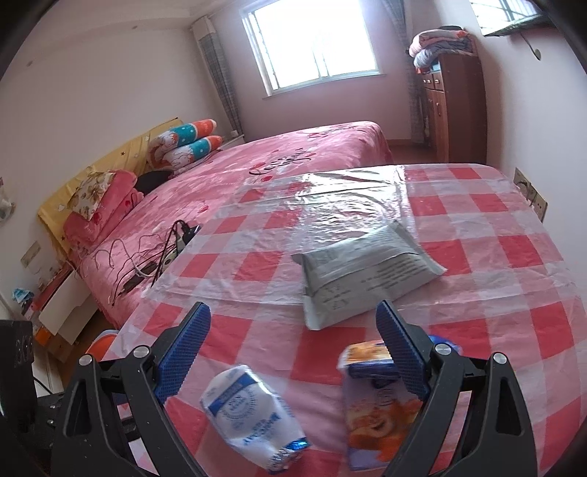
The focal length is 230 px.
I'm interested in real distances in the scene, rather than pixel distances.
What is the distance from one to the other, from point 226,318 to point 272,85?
119.03 inches

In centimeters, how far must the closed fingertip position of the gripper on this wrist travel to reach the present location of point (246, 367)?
8.5

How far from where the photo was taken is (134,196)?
142.9 cm

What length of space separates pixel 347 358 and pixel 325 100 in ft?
8.946

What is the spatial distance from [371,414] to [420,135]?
2603 millimetres

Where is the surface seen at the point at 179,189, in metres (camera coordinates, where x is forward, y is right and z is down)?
(1.262, -0.728, -0.336)

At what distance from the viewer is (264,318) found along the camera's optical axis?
0.222 metres

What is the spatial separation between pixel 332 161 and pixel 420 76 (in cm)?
177.7

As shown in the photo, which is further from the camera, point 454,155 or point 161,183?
point 161,183

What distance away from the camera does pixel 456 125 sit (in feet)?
3.388

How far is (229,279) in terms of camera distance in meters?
0.288

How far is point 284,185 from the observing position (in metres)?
0.493

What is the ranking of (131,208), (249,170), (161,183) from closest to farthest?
(249,170) < (131,208) < (161,183)

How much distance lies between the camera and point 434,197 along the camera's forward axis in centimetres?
30.0

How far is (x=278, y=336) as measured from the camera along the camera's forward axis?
0.200 meters

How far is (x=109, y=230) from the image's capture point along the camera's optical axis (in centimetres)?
119.2

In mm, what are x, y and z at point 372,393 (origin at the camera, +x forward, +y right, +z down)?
(114, 49, 95)

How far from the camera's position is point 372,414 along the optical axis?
10.2 centimetres

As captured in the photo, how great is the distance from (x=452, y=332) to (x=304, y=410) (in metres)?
0.135

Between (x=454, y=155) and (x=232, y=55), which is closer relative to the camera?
(x=454, y=155)

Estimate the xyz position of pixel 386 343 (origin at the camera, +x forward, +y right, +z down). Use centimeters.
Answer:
(9.6, 4.4, 4.9)

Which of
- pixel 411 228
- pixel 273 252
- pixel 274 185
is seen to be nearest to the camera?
pixel 411 228

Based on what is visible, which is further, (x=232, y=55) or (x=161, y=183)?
(x=232, y=55)

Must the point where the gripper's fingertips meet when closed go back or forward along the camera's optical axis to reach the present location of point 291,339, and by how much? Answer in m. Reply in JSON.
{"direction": "forward", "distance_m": 0.065}

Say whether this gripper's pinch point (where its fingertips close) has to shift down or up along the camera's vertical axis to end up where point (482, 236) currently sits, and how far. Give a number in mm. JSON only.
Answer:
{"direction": "up", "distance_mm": 45}

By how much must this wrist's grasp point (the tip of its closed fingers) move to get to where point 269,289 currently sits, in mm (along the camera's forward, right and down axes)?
(124, -31, 17)

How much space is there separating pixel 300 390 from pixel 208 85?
3499 millimetres
